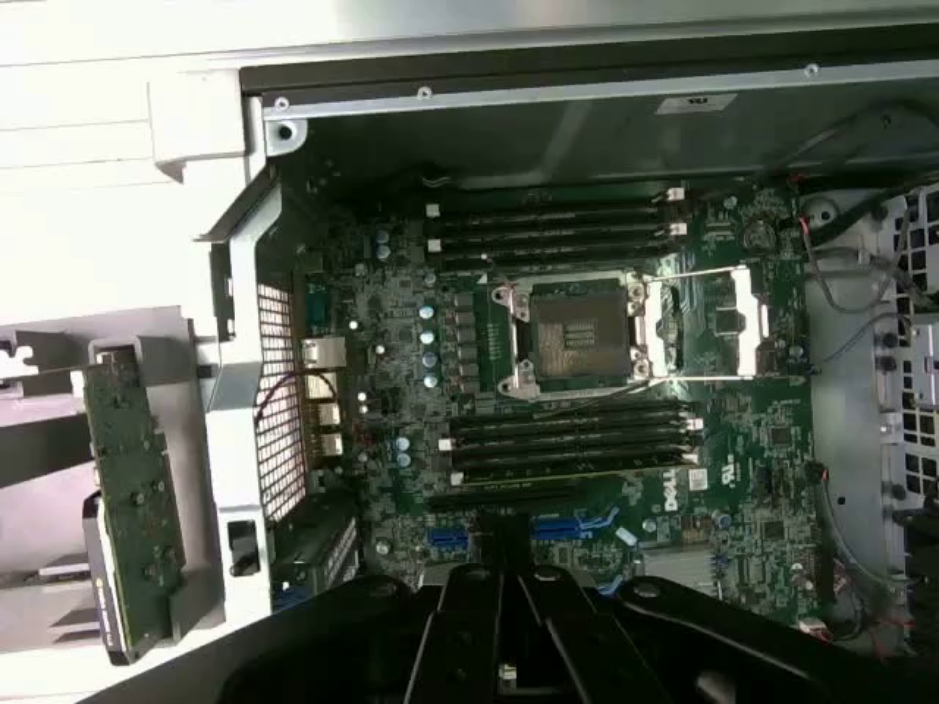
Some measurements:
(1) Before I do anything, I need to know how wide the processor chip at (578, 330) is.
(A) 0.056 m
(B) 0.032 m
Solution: (A) 0.056 m
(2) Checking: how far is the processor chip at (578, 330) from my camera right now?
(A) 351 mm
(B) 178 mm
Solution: (A) 351 mm
